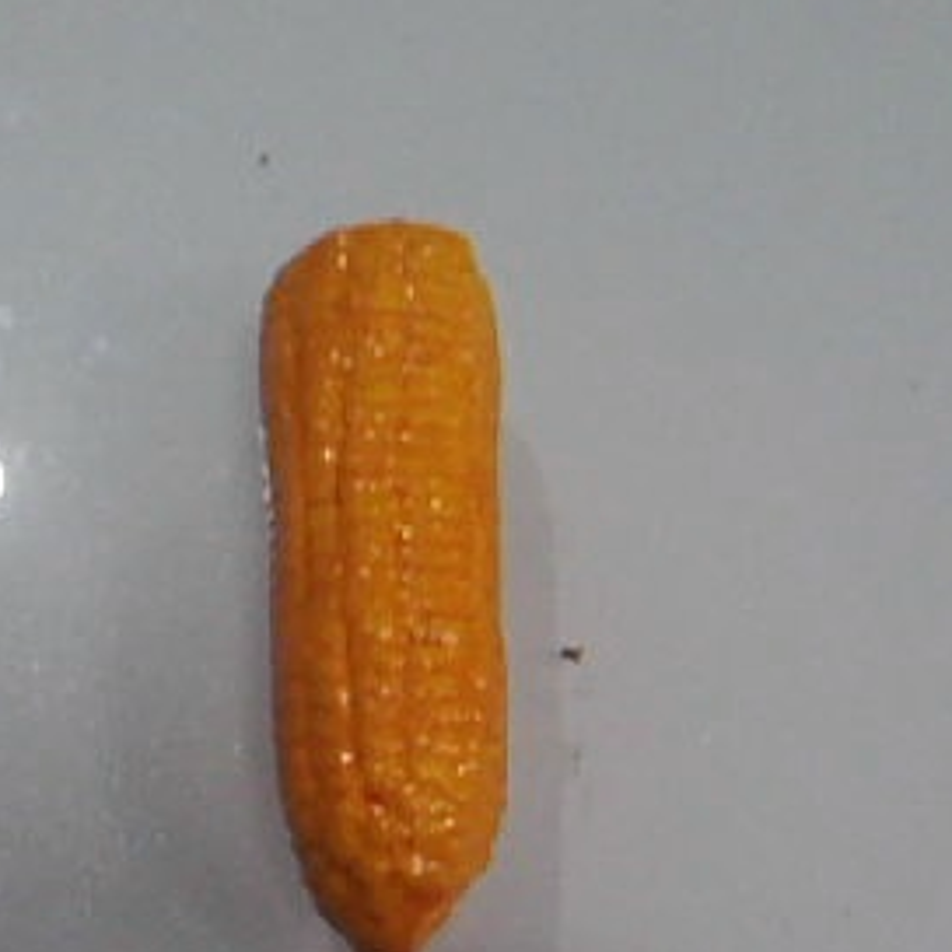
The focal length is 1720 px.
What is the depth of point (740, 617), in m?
0.321
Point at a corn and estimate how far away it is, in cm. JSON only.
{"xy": [376, 316], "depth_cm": 29.7}
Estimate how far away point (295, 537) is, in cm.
28.5
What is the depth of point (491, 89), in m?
0.376
